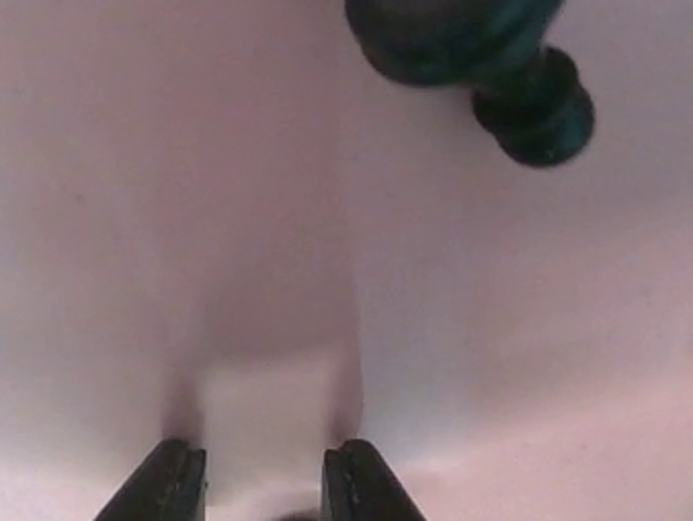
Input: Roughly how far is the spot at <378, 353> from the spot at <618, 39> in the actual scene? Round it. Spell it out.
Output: Four centimetres
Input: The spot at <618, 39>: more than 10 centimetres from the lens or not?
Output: No
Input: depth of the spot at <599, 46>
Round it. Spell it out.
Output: Seven centimetres
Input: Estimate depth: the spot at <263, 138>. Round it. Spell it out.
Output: Seven centimetres
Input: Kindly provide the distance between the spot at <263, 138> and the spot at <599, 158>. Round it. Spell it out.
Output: Three centimetres
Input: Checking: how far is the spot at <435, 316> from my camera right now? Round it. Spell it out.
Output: Nine centimetres
